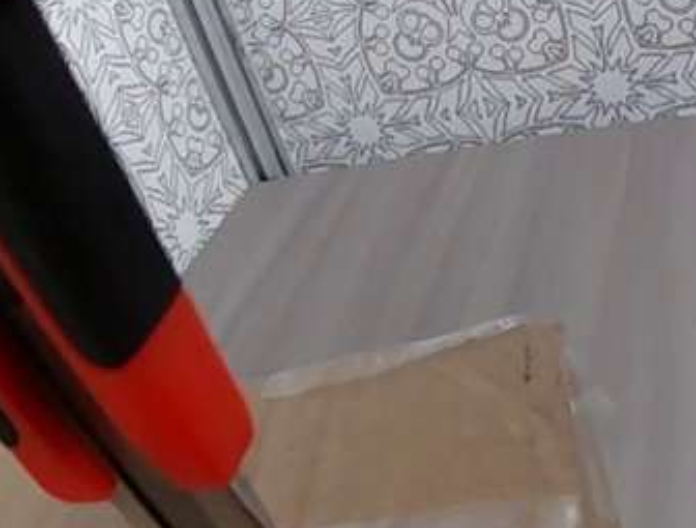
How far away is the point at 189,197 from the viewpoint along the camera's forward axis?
27.00 inches

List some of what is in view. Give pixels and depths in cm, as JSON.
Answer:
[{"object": "utility knife", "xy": [125, 369], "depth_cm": 8.0}]

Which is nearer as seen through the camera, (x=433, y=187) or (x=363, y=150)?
(x=433, y=187)

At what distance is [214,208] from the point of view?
71.9 cm

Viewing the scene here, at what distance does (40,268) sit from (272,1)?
0.650m

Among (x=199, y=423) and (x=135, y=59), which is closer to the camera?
(x=199, y=423)

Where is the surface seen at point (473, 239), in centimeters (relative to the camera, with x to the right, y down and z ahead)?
(7.4, -1.5, 51.6)

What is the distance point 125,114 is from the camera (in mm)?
632

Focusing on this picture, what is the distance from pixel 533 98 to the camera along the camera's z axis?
25.86 inches

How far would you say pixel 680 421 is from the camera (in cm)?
33.7

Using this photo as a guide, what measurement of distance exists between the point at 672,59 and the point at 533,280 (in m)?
0.254

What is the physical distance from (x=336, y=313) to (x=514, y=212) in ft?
0.408

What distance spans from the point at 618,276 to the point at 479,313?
0.244 feet

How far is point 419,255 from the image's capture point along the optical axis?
521mm

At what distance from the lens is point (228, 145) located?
29.05 inches

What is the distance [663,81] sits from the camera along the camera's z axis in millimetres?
611

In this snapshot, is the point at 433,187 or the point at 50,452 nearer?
the point at 50,452

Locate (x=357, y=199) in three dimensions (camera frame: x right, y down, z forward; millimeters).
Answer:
(7, -45, 619)
